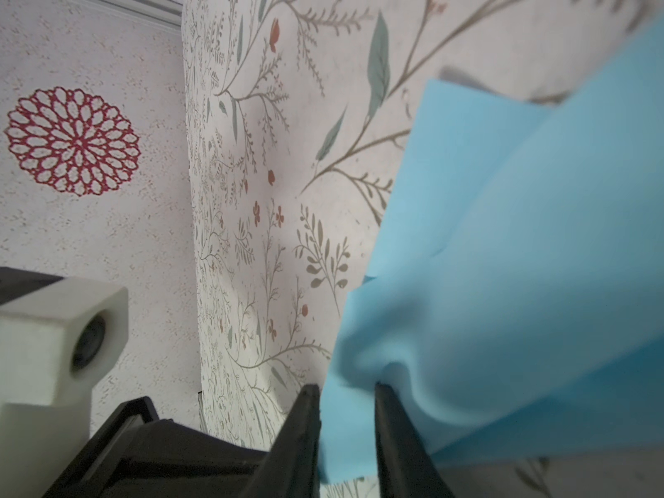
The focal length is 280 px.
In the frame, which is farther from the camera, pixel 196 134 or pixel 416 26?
pixel 196 134

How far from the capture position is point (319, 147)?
12.5 centimetres

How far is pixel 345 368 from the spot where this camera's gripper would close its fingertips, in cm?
1.1

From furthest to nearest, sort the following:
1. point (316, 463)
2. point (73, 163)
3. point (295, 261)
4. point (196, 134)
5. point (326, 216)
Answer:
point (73, 163), point (196, 134), point (295, 261), point (326, 216), point (316, 463)

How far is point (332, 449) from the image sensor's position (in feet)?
0.386

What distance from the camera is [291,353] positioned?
17.0cm

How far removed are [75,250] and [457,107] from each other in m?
0.668

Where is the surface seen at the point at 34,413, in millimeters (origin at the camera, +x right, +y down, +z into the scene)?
(-99, 51, 101)

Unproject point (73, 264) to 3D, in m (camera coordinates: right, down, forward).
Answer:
(-0.456, 0.024, 0.524)

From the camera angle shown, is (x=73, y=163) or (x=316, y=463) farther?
(x=73, y=163)

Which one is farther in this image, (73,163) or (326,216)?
(73,163)

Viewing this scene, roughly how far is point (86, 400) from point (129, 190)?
53.5 centimetres

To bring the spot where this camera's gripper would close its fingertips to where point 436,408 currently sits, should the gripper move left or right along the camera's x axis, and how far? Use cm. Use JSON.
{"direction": "right", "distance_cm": 2.2}

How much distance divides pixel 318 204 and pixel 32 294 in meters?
0.101

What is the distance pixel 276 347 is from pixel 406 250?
0.141 meters

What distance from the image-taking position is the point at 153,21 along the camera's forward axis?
0.540 meters

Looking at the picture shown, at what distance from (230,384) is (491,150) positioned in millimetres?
361

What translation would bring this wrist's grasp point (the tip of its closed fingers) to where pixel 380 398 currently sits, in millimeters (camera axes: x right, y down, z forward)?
(10, -6, -10)

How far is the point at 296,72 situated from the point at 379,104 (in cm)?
7.1

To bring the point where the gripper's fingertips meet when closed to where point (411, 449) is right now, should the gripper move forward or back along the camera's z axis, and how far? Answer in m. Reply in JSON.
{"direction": "back", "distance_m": 0.030}

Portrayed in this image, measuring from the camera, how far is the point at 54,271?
51.3cm

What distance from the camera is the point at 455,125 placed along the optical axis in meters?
0.065

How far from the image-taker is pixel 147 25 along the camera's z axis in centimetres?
53.9

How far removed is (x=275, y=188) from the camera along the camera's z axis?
0.175 m

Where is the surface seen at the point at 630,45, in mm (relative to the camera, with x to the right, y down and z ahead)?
(47, -30, 40)

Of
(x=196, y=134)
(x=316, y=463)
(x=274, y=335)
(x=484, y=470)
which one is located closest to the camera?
(x=484, y=470)

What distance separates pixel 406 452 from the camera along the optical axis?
65 millimetres
